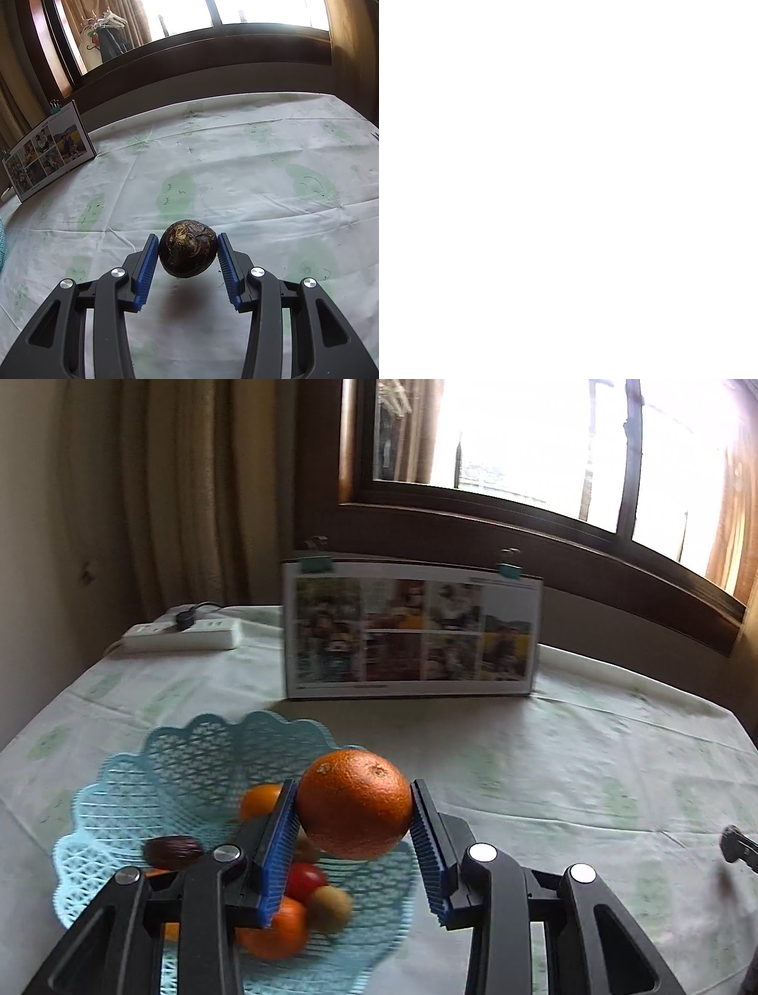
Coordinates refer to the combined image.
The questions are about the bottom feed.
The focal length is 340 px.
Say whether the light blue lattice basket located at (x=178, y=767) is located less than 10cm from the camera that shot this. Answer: No.
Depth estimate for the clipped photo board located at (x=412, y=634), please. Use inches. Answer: Around 13.8in.
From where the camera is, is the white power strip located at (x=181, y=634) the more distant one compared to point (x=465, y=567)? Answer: Yes.
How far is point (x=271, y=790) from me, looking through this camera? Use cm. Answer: Around 20.3cm.
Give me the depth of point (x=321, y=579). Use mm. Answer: Around 320mm.
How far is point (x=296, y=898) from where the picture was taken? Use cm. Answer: Around 15.6cm.
